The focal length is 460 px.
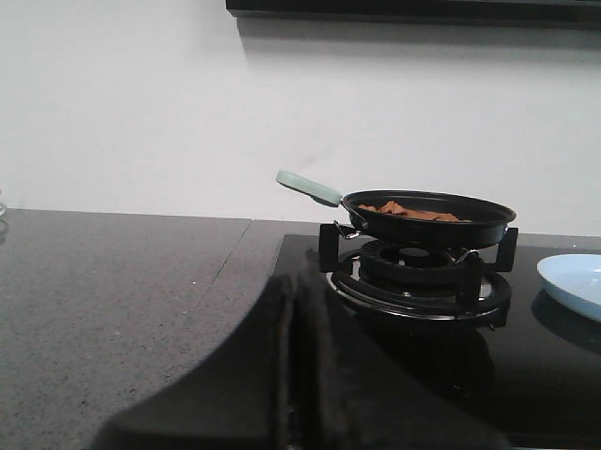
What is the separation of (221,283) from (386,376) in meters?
0.420

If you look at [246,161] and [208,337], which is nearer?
[208,337]

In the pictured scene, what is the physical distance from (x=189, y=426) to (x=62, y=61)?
0.788 metres

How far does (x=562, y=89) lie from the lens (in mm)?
696

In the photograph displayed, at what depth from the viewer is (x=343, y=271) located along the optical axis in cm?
46.4

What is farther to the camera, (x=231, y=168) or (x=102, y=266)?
(x=231, y=168)

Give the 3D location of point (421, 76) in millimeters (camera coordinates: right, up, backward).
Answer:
(182, 194, -701)

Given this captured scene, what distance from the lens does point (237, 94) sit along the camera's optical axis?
28.29 inches

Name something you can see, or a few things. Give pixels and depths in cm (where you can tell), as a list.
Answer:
- black frying pan (429,220)
- pale green handle (309,187): 40.2 cm
- pale blue plate (573,284)

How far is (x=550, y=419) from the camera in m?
0.277

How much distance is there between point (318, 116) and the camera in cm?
72.2

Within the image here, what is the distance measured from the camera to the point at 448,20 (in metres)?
0.653

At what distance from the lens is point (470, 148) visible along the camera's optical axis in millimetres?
721

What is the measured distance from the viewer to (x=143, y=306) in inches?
16.52

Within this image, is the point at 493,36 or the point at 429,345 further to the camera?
the point at 493,36

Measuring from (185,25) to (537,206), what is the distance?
61.5cm

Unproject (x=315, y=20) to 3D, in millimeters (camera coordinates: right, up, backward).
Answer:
(22, 272, -683)

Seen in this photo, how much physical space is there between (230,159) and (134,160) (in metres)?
0.155
